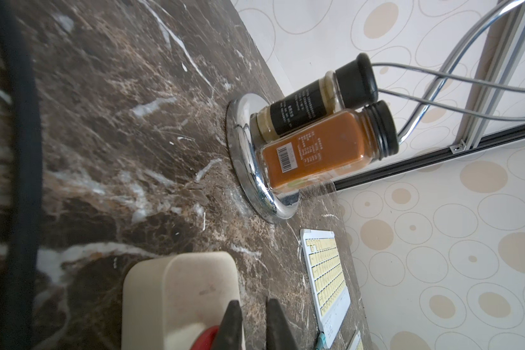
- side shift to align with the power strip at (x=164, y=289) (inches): left: 1.3
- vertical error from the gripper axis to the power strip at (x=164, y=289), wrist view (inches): up: 0.9
